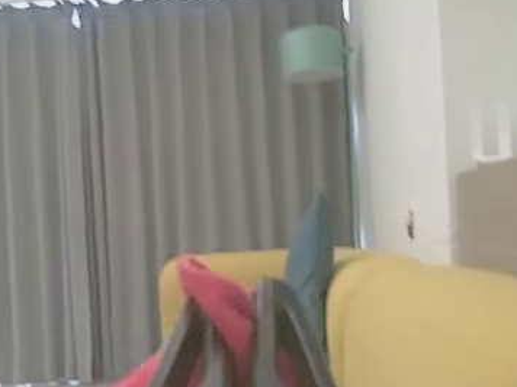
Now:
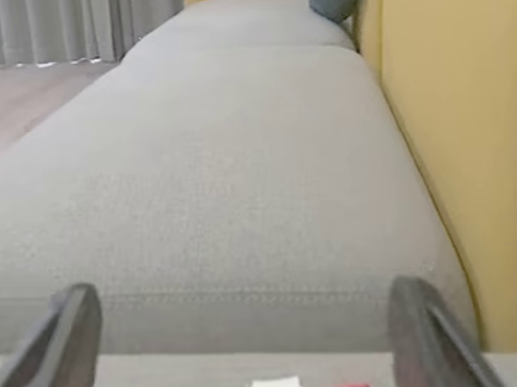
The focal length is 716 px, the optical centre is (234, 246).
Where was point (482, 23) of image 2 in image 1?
out of view
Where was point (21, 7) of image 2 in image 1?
[7, 332]
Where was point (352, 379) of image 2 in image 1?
out of view
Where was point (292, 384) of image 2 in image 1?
out of view
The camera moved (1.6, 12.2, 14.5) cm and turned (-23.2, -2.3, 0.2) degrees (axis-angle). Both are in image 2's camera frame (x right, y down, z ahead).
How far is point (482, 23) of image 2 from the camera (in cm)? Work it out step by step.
In image 1: out of view, so can't triangulate
Depth ≈ 60.8 cm
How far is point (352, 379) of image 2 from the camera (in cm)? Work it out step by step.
In image 1: out of view, so can't triangulate
Depth ≈ 38.6 cm
